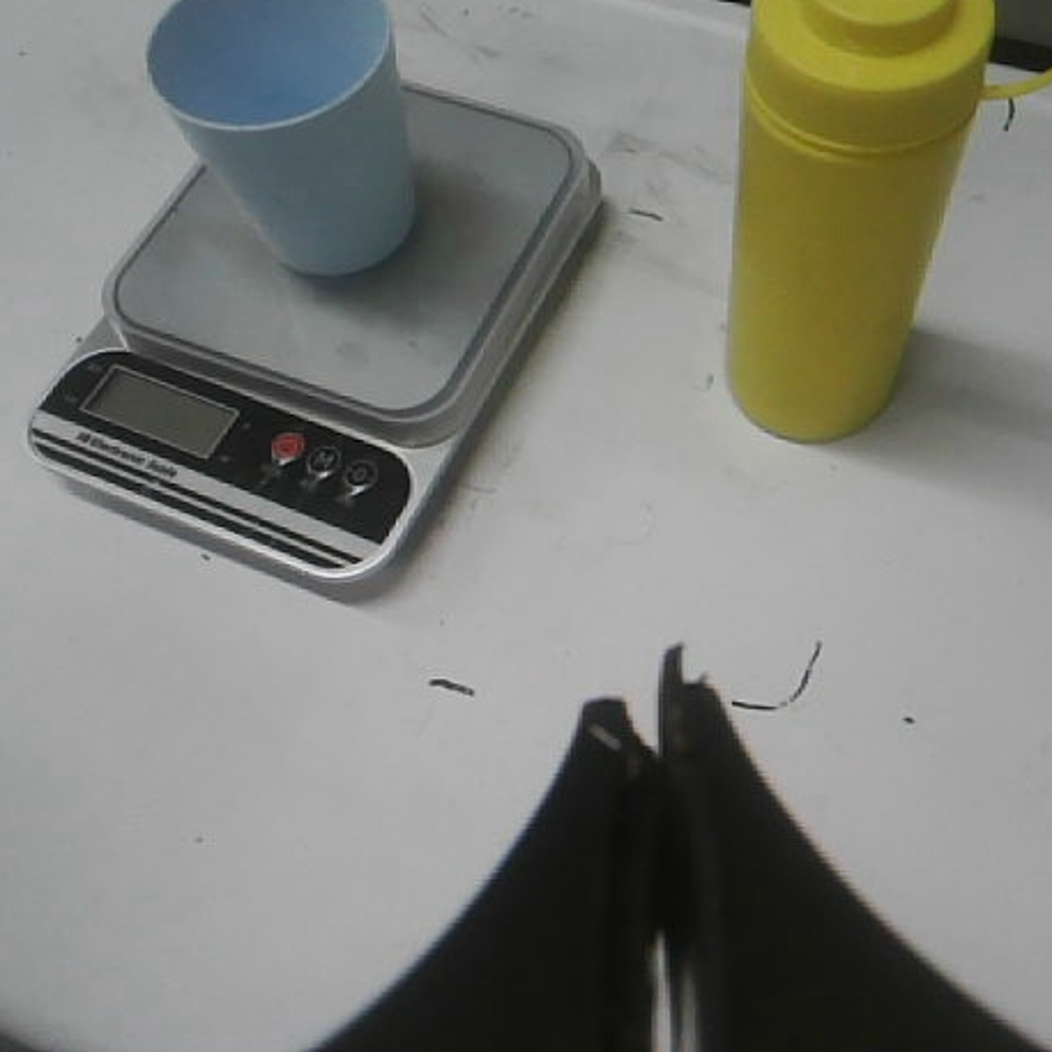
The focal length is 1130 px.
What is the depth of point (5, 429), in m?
0.428
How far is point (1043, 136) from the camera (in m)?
0.485
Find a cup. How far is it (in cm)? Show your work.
Location: (275, 72)
Edges: (213, 171), (394, 57)
Size in the image = sqrt((394 - 213)^2 + (171 - 57)^2) = 214 px
Physical size ≈ 6.7 cm
Distance from the camera = focal length * physical size / size in the image = 1130 * 6.7 / 214 = 35.4 cm
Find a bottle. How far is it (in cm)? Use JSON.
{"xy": [866, 44], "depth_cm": 27.4}
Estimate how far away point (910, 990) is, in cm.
6.5
